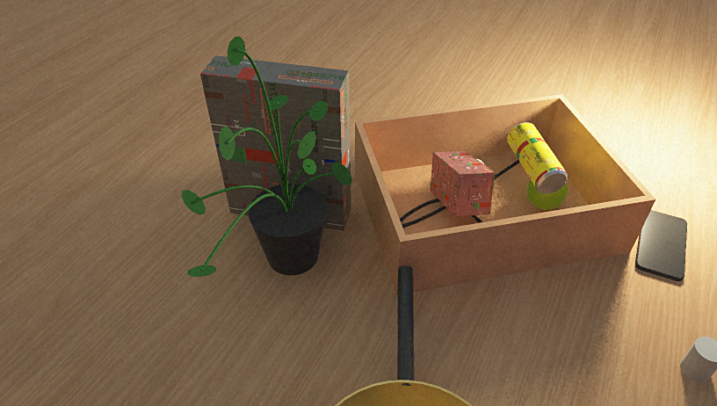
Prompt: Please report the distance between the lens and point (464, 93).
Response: 1.289m

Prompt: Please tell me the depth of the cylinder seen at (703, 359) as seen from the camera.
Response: 0.732m

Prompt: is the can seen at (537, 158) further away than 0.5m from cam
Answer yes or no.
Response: Yes

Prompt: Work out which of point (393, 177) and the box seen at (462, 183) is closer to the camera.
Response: The box seen at (462, 183)

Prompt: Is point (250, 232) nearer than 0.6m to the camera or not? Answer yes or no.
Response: No

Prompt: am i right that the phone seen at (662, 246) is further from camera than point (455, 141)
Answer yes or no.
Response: No

